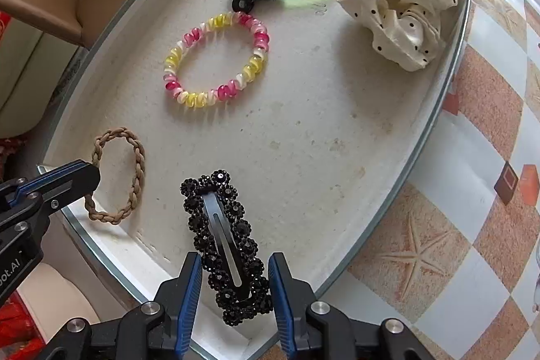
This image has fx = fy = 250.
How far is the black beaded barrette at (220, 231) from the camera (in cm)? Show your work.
True size ≈ 8.0 cm
Endpoints: (201, 176), (251, 318)
Size in the image = sqrt((251 - 201)^2 + (318 - 176)^2) = 151 px
Distance = focal length * true size / size in the image = 250 * 8.0 / 151 = 13.2 cm
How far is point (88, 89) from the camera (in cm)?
15.8
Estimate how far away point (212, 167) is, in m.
0.146
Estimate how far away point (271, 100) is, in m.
0.135
